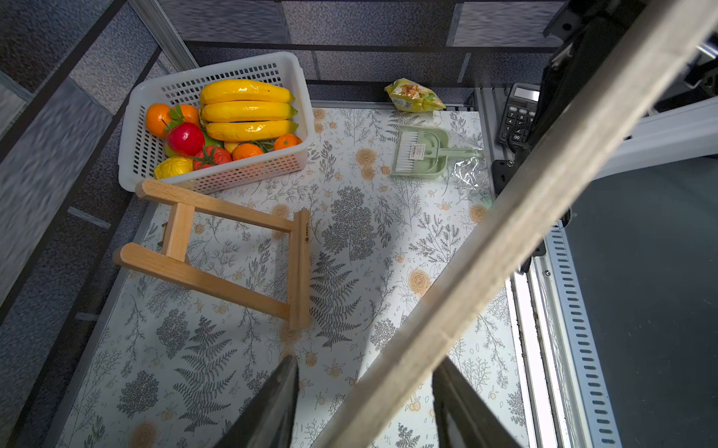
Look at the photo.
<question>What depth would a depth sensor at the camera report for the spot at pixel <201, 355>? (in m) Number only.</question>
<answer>0.422</answer>
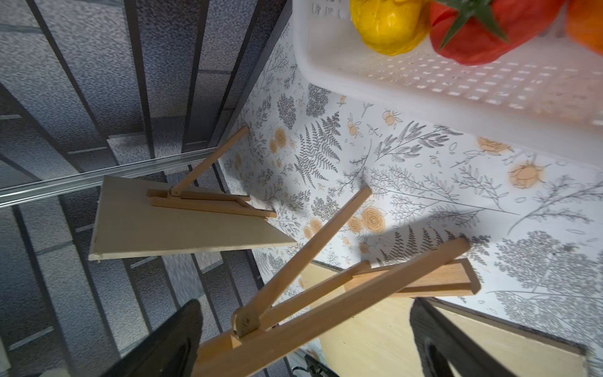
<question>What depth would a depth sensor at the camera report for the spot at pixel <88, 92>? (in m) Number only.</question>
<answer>0.391</answer>
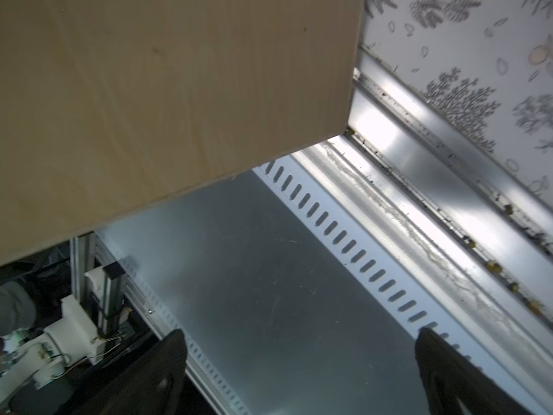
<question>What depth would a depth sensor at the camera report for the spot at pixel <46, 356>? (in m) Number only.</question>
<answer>0.563</answer>
